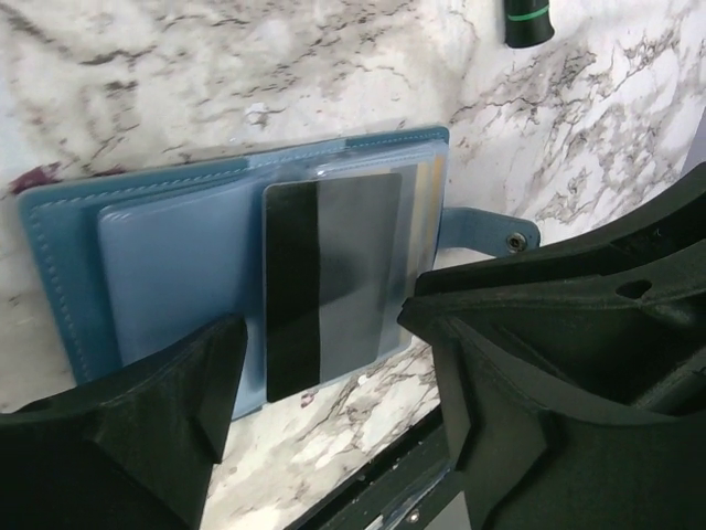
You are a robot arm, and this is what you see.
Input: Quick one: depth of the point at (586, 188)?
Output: 32.8 centimeters
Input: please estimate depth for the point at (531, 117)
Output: 23.8 centimeters
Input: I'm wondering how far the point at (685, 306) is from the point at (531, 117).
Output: 14.9 centimeters
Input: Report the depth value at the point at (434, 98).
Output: 18.2 centimeters
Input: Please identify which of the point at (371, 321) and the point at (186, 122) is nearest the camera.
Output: The point at (186, 122)
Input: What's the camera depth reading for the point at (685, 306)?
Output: 12.3 centimeters
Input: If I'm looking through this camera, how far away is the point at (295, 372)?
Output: 16.5 centimeters
